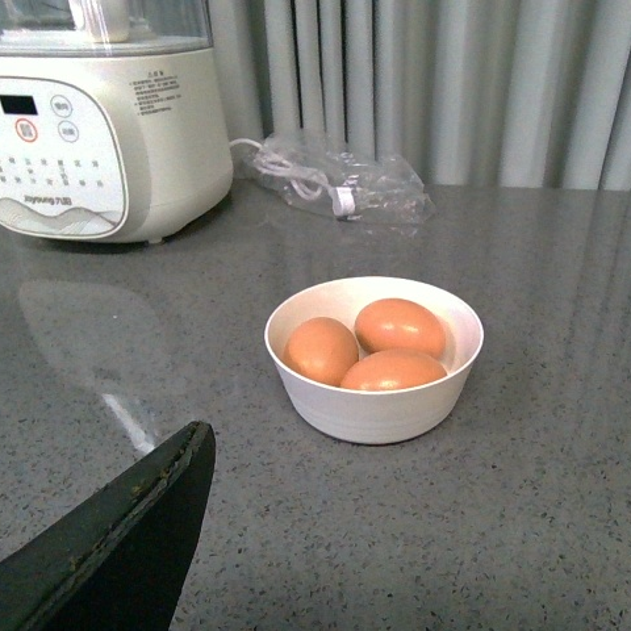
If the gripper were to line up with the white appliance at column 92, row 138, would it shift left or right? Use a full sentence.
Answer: To bring the tool in line with the white appliance at column 92, row 138, nudge it left.
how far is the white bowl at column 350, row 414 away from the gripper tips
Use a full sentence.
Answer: The white bowl at column 350, row 414 lies roughly 15.6 cm from the fingertips.
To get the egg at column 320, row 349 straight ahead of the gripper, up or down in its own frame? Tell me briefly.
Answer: Move down.
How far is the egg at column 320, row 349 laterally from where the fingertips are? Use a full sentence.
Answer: The sideways correction needed to align the end effector with the egg at column 320, row 349 is 3.8 cm left.
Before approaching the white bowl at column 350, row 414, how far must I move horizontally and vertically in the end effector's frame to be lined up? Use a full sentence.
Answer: It's 2.1 cm left and 9.6 cm down in the gripper's frame.
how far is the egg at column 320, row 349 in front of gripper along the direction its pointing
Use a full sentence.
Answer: The along-axis distance from the fingertips to the egg at column 320, row 349 works out to 16.1 cm.
